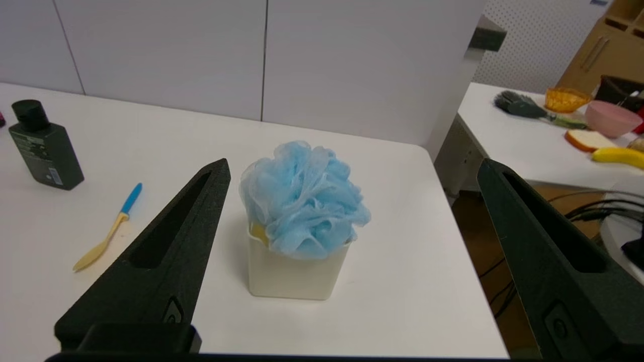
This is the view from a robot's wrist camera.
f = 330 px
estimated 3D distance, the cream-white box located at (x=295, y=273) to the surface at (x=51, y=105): 68 centimeters
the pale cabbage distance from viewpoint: not in this picture
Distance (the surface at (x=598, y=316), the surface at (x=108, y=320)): 9 centimeters
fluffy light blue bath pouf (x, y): (x=302, y=198)
